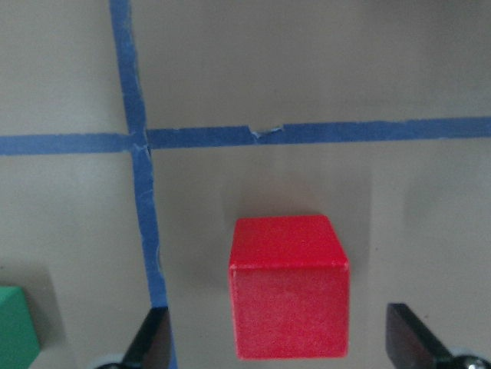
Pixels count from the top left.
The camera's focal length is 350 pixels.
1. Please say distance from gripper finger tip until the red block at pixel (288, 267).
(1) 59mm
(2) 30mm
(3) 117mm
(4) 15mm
(2)
